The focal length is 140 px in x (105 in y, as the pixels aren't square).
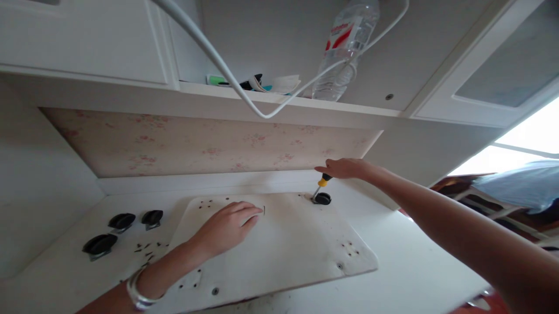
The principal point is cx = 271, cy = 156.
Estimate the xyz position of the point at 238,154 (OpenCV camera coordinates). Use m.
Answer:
(-0.145, -0.012, 0.586)

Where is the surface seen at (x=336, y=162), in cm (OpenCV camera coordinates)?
(17.1, 2.3, 35.7)

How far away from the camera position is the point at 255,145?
0.571m

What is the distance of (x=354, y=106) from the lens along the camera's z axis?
0.229m

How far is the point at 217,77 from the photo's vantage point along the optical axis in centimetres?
29.8

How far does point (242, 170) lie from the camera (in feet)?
2.145

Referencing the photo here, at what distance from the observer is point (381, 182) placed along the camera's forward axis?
240 millimetres

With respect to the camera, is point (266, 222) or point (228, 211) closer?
point (228, 211)

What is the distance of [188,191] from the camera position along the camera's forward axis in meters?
0.517

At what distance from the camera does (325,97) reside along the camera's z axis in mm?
296

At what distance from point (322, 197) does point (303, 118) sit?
1.287 ft

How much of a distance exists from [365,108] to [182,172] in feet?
2.309

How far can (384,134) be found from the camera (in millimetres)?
687

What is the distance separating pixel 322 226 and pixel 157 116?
676 mm

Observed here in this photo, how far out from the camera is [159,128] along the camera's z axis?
1.477 ft

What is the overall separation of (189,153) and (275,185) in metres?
0.415

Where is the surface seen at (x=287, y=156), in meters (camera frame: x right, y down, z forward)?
(0.074, 0.001, 0.661)

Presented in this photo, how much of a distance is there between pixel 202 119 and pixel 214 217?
0.401 m

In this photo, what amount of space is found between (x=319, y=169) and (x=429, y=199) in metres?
0.219
